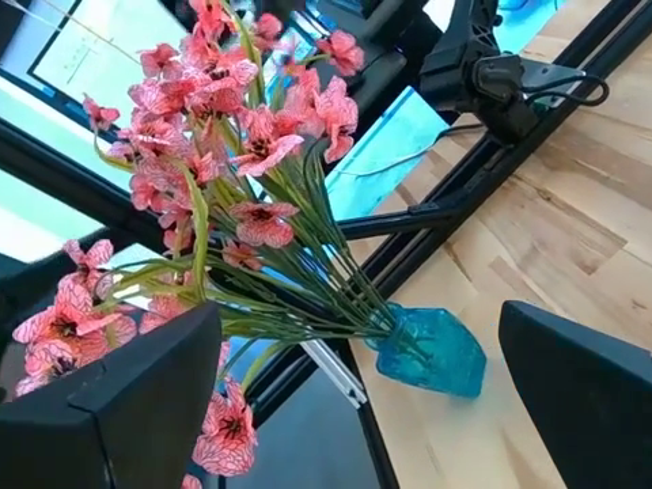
(1) Suppose the red flower at [260, 230] is moved to where the blue vase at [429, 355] now sits. Which way does it go in the image, right or left?
(a) left (b) right
Solution: (b) right
(2) After rotating the frame by 180°, which direction from the red flower at [260, 230], right or left, would you look to find the blue vase?
(a) left (b) right
Solution: (a) left
(3) Would the blue vase have a smaller row number than the red flower at [260, 230] in an image array where row 0 is the top?
(a) no (b) yes
Solution: (a) no
